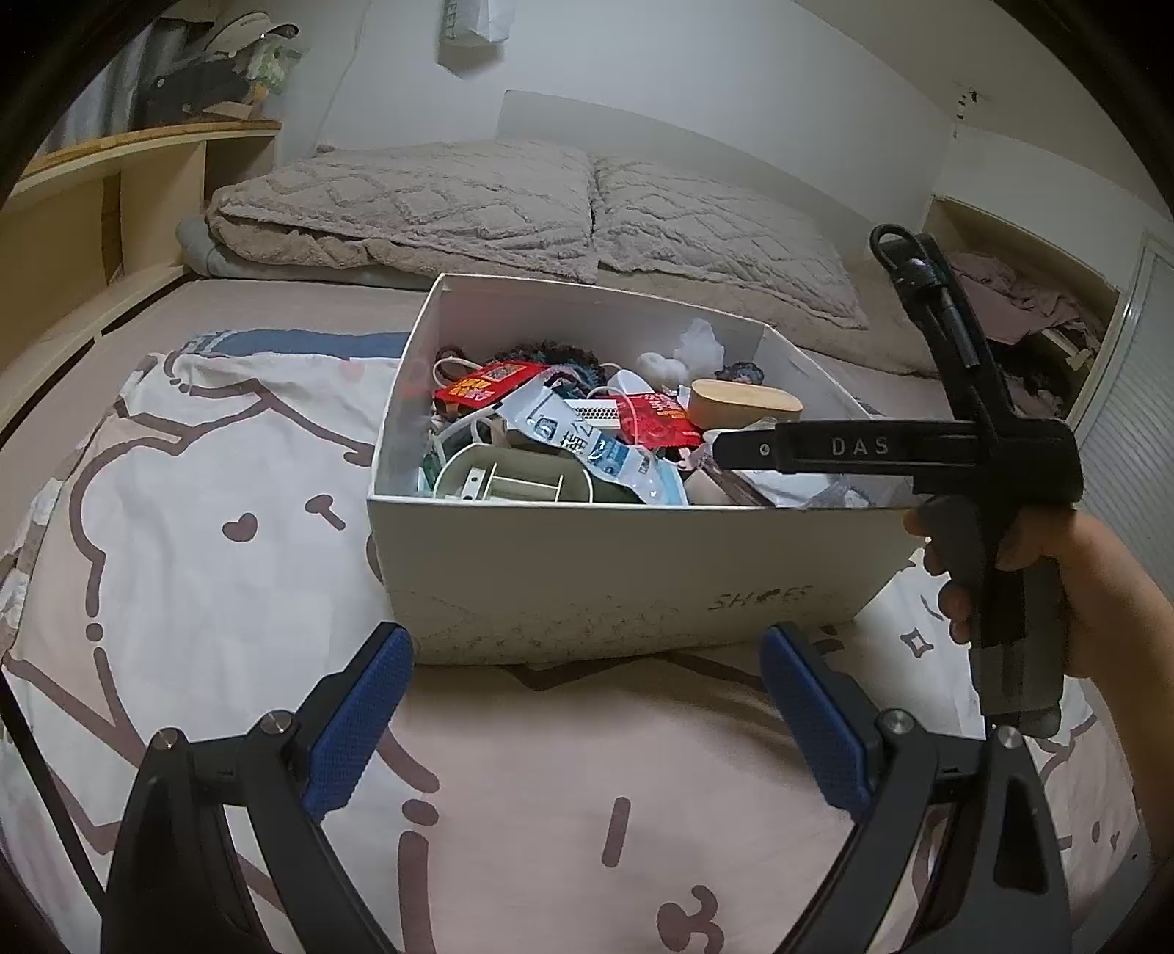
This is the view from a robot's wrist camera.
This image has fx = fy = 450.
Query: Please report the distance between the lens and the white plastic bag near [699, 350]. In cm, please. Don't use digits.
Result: Thirty-six centimetres.
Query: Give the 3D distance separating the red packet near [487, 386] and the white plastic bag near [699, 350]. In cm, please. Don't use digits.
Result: Nineteen centimetres.
